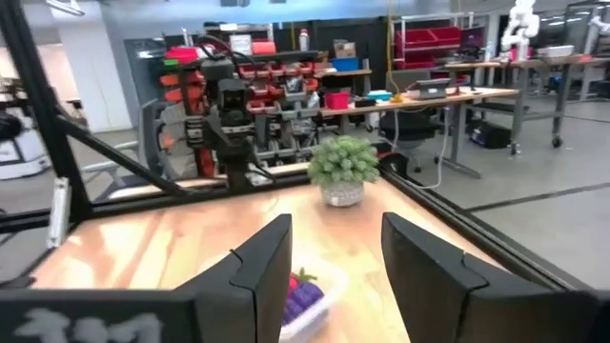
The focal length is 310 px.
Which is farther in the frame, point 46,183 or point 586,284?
point 46,183

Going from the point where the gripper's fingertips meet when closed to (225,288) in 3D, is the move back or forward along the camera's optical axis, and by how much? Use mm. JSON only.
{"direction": "back", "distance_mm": 51}

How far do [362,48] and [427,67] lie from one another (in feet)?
3.289

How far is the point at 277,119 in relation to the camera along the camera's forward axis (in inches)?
23.70

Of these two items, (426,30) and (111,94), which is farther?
(111,94)

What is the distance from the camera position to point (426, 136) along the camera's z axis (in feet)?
9.779

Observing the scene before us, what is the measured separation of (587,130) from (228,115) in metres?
5.219

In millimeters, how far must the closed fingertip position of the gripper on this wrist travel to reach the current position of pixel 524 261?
431

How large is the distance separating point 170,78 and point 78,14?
3356 mm

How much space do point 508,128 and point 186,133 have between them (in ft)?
13.058

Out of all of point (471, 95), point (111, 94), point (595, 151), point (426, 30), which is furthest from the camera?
point (111, 94)

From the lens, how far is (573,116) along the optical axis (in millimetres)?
4578

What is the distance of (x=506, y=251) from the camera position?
1.438 ft

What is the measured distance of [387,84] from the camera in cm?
289.9

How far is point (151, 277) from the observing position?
48.3cm

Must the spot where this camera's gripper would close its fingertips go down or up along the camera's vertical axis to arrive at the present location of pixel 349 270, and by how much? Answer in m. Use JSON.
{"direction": "down", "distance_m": 0.126}

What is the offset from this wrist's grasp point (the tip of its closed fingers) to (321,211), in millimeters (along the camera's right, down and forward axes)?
(22, 62, 538)

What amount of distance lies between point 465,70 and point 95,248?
162.25 inches

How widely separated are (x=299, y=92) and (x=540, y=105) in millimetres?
3718

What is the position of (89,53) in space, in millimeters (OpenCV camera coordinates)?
(-3322, -1836, 4673)

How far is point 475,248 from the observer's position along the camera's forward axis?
0.477 metres

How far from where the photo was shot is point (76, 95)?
188.93 inches

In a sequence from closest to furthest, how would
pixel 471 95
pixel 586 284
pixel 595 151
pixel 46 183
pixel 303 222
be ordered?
pixel 303 222, pixel 586 284, pixel 471 95, pixel 595 151, pixel 46 183

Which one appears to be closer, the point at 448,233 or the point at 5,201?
the point at 448,233

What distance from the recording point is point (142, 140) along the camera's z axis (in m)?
2.046

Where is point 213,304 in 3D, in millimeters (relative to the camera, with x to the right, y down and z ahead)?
(-12, 17, 41)

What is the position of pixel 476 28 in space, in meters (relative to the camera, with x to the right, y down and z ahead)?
(2.416, -2.070, 4.343)
